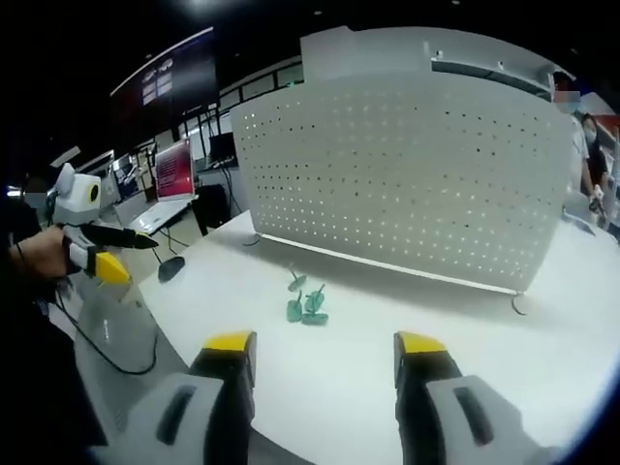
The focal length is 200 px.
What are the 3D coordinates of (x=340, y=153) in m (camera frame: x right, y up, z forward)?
(0.032, 0.149, 0.339)

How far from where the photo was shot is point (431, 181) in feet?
0.930

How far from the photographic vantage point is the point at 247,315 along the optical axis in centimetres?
33.8

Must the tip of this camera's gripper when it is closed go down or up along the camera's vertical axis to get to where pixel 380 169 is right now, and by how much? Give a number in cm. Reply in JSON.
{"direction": "up", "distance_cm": 17.0}

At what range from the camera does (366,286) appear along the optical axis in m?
0.377

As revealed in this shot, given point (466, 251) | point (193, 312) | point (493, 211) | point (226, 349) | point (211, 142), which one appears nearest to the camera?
point (226, 349)

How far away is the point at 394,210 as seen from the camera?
343 millimetres

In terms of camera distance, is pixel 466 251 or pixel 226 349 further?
pixel 466 251

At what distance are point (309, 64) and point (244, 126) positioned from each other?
111.95 inches

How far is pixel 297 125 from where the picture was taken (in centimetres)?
34.8

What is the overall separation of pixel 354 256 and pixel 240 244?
32.5 centimetres

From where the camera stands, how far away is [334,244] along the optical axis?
45.5 centimetres

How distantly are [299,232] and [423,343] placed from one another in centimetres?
43.2

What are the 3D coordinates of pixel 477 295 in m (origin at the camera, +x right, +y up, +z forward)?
(0.300, -0.112, 0.303)

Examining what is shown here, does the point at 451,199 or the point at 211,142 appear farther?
the point at 211,142

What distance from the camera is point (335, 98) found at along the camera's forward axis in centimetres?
28.7

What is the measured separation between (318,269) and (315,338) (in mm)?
168

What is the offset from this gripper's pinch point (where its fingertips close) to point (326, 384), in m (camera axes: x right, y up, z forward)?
(-0.005, -0.138, 0.095)

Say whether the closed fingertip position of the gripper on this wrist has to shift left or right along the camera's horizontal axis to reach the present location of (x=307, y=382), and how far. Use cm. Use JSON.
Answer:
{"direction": "left", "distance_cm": 3.1}

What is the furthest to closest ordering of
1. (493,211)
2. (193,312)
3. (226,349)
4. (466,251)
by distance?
(193,312) → (466,251) → (493,211) → (226,349)

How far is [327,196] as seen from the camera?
1.311ft

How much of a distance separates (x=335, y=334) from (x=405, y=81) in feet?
1.321

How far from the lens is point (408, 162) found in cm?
28.9

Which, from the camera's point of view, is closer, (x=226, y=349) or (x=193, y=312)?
(x=226, y=349)

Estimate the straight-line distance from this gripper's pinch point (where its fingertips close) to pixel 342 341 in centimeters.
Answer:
18.4

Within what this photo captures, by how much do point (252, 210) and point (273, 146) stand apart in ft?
0.685

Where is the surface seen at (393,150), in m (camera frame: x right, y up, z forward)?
(0.113, 0.139, 0.291)
